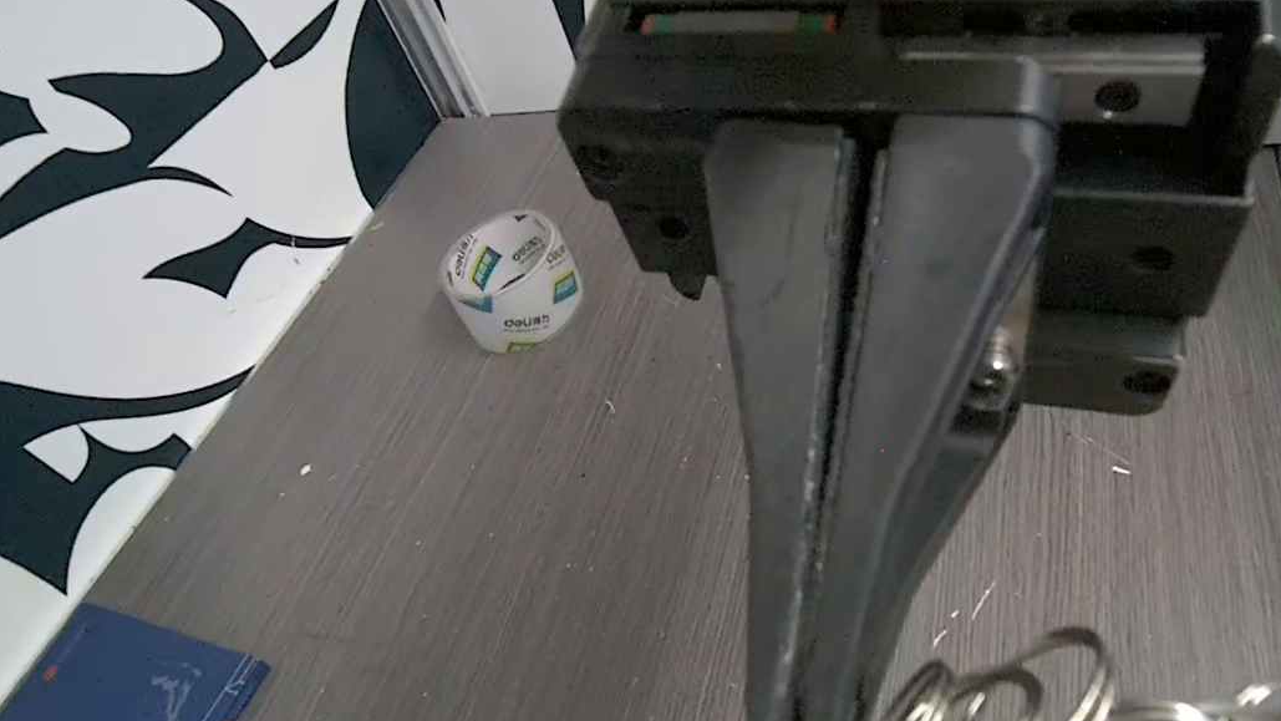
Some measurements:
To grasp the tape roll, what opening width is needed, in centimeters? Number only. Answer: 8.2
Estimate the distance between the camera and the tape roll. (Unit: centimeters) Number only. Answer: 54.9
